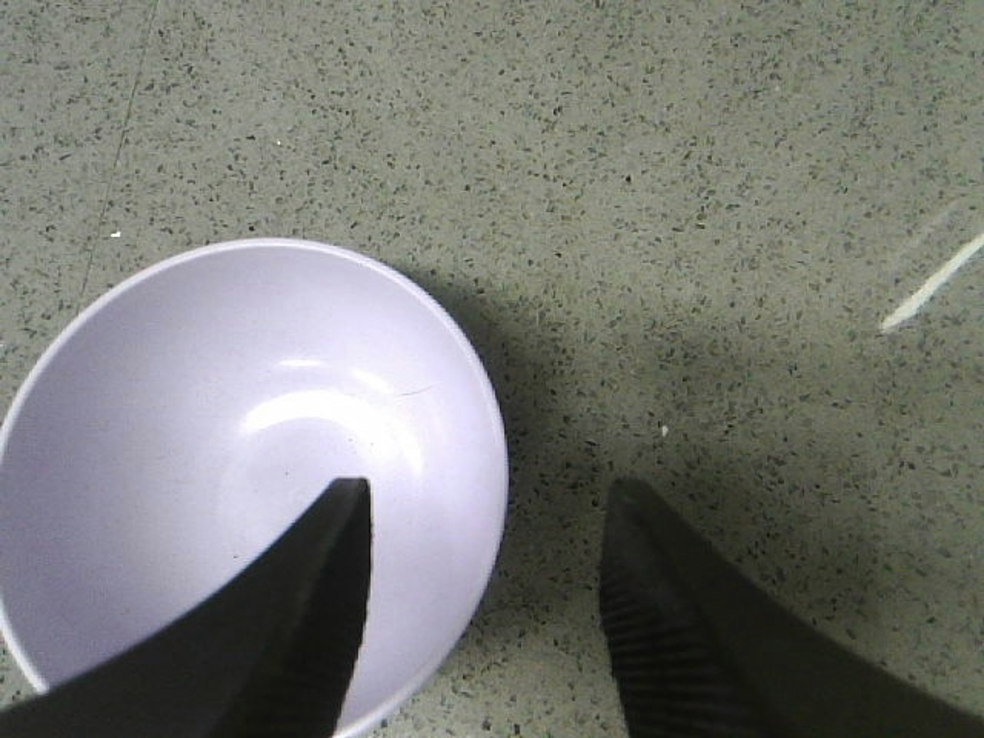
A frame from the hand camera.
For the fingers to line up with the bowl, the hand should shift 7.4 centimetres to the left.
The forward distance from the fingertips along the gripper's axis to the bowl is 12.5 centimetres.
